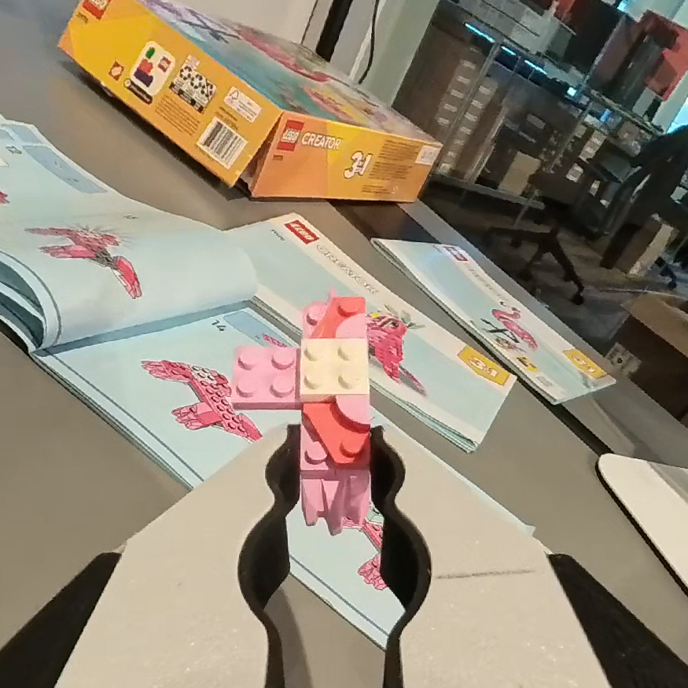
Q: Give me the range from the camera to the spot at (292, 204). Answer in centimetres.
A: 52.4 cm
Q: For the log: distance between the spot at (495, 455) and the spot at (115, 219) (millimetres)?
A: 227 mm
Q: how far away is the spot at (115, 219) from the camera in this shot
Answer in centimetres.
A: 32.5 cm
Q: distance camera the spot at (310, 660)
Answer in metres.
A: 0.179 m
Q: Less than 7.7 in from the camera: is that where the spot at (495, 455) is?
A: no
